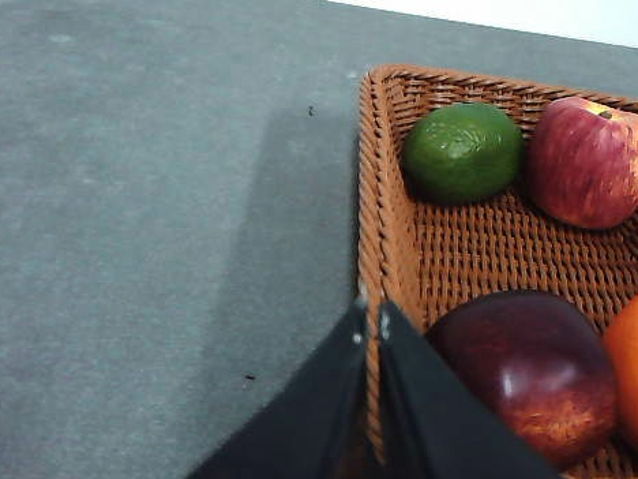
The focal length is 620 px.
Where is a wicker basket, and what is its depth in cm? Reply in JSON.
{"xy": [389, 214], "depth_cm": 25.6}
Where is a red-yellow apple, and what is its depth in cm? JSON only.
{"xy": [592, 160], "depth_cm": 33.2}
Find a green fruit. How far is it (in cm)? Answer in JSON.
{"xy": [462, 154], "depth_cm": 33.6}
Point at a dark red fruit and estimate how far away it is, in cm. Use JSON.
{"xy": [532, 373], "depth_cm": 19.4}
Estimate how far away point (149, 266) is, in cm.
30.2
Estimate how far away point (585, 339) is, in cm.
20.7
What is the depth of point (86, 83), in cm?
45.0
